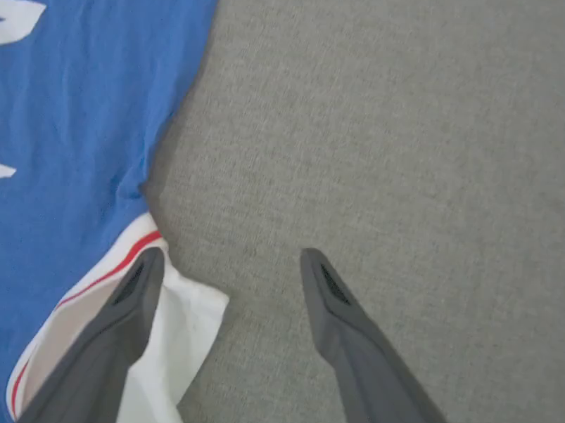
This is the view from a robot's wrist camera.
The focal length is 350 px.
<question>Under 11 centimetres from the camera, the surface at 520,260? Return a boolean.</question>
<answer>false</answer>
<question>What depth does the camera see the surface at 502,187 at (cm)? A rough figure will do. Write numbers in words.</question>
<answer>twenty-one centimetres</answer>
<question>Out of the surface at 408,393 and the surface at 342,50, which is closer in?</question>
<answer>the surface at 408,393</answer>
